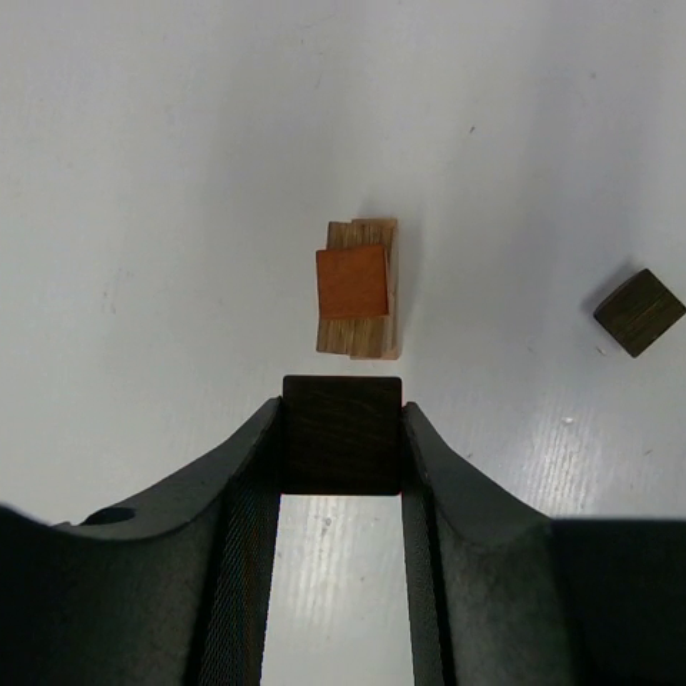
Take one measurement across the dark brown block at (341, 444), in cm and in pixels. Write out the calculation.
Real size ≈ 2.9 cm
Endpoints: (341, 376), (341, 493)
Apparent size = 493 - 376 = 117 px
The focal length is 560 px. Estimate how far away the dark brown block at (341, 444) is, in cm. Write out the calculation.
Depth = focal length × real size / apparent size = 560 × 2.9 / 117 = 13.9 cm
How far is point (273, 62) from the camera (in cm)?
31.3
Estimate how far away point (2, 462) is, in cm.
33.7
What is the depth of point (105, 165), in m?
0.327
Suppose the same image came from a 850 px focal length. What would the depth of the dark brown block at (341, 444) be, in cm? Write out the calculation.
Depth = focal length × real size / apparent size = 850 × 2.9 / 117 = 21.1 cm
